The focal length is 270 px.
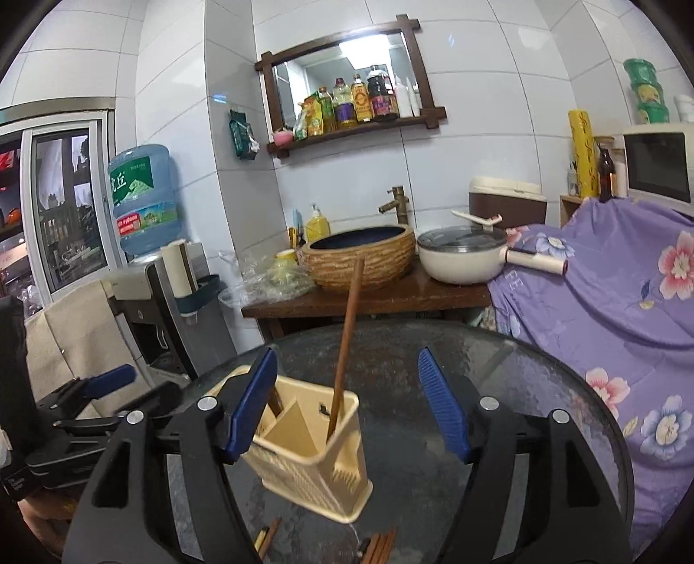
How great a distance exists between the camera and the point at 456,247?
2.163ft

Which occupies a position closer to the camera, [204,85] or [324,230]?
[204,85]

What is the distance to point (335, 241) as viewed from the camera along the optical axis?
103.5 cm

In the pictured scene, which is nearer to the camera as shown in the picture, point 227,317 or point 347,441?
point 347,441

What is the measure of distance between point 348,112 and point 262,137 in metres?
0.412

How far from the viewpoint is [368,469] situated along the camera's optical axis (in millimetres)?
266

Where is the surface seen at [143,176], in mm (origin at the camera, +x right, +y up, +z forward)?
(-681, 344, 650)

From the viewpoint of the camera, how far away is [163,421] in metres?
0.070

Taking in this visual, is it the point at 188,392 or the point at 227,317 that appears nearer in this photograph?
the point at 188,392

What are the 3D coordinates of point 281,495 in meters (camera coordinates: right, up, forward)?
(-0.080, -0.263, 0.239)

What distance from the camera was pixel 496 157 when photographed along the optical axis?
2.925 ft

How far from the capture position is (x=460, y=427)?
6.9 cm

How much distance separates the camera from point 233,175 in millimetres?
869

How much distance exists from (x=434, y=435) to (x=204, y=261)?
3.108 feet

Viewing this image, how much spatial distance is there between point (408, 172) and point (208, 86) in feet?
2.839

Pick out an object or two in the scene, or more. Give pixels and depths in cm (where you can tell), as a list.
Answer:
- caddy [312, 468]: 14.7 cm
- long wooden-handled utensil [345, 342]

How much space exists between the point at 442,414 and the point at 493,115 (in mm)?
1183

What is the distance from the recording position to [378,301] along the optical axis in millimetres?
728
